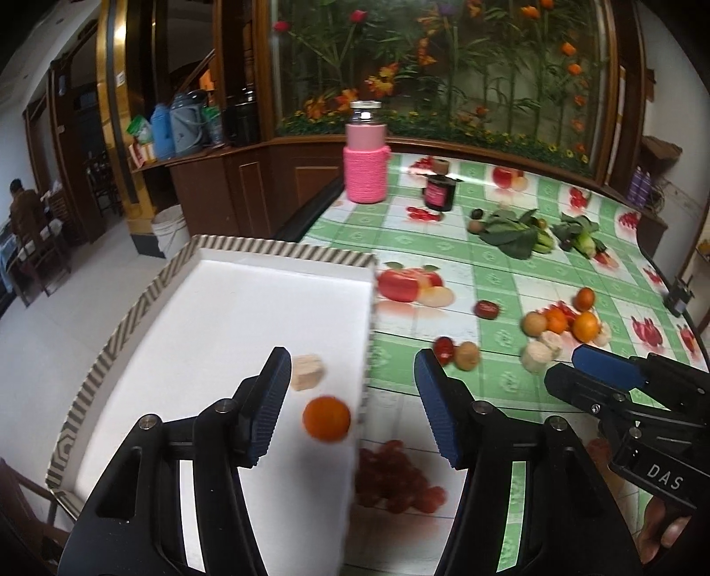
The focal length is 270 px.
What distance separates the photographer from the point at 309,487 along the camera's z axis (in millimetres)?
145

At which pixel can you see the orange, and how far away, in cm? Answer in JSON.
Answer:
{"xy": [326, 418], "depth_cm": 16.3}

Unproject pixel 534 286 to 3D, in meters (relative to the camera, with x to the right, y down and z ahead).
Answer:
(0.240, -0.004, 0.303)

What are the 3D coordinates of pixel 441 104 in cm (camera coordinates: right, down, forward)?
(42.7, -88.5, 103.5)

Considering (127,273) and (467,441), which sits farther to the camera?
(127,273)

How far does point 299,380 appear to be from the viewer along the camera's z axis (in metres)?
0.20

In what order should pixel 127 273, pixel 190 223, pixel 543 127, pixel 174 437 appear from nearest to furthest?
1. pixel 174 437
2. pixel 543 127
3. pixel 190 223
4. pixel 127 273

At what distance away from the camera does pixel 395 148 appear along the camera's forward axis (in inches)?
42.94

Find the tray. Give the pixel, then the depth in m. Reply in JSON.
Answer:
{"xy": [147, 293], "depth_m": 0.217}

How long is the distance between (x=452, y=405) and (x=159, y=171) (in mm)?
2093

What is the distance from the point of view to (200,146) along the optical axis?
45.89 inches

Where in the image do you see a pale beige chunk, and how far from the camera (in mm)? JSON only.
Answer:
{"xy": [306, 372], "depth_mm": 195}

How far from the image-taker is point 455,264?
0.34 meters

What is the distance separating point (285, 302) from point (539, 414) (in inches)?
10.50

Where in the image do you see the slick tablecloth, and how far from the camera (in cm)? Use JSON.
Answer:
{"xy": [444, 248], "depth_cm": 36.7}

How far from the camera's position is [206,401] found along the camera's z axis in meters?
0.18

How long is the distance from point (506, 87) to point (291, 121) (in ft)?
3.61

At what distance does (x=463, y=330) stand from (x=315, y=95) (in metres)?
1.34

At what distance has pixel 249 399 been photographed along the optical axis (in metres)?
0.08

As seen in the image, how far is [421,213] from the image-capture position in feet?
1.50

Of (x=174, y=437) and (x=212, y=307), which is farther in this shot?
(x=212, y=307)
